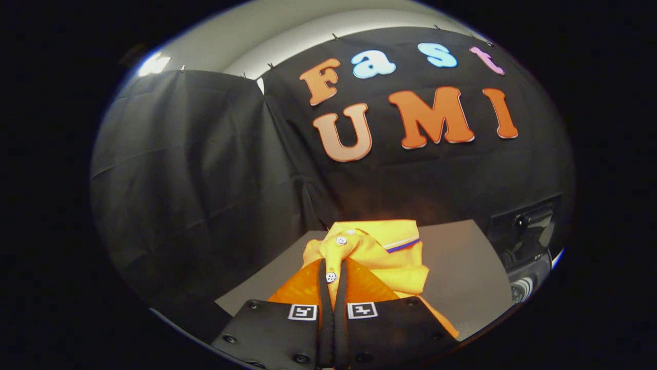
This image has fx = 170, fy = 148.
Which is at less depth: the spot at (293, 162) or the grey table at pixel (462, 266)?
The nearer one is the grey table at pixel (462, 266).
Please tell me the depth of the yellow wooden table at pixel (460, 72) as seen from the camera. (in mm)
I can't answer that: there isn't a yellow wooden table in the photo.
